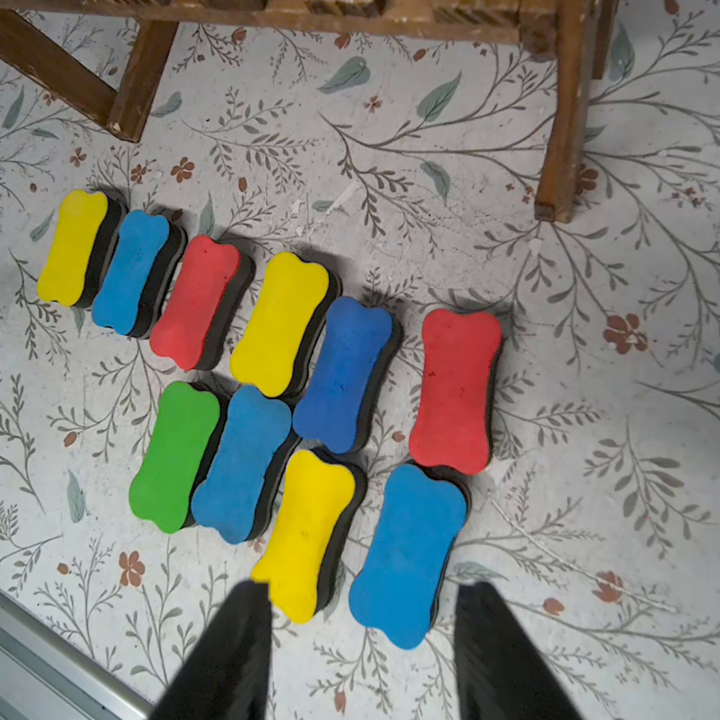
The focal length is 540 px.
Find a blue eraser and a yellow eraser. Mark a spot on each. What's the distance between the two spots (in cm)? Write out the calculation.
Blue eraser: at (393, 596), depth ≈ 24.7 cm
Yellow eraser: at (324, 487), depth ≈ 26.6 cm
Gap across the image ≈ 5.3 cm
Depth gap = 26.6 - 24.7 = 1.9 cm
Straight-line distance = sqrt(gap across the image^2 + depth gap^2) = sqrt(5.3^2 + 1.9^2) = 5.6 cm
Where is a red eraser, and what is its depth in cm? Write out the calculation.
Location: (463, 341)
Edge pixels: (421, 388), (490, 395)
Span in the image = sqrt((490 - 421)^2 + (395 - 388)^2) = 69 px
Physical span ≈ 3.3 cm
Depth = focal length * physical span / span in the image = 540 * 3.3 / 69 = 25.8 cm
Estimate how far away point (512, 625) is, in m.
0.081
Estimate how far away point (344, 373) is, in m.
0.274
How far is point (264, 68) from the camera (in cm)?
35.7
